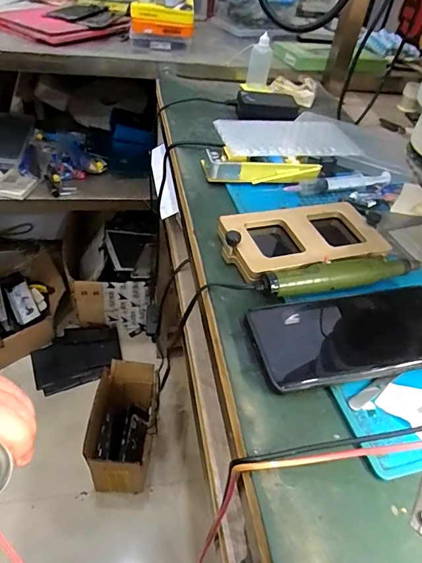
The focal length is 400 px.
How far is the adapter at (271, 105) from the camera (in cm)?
60.8
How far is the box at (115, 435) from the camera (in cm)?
94.8
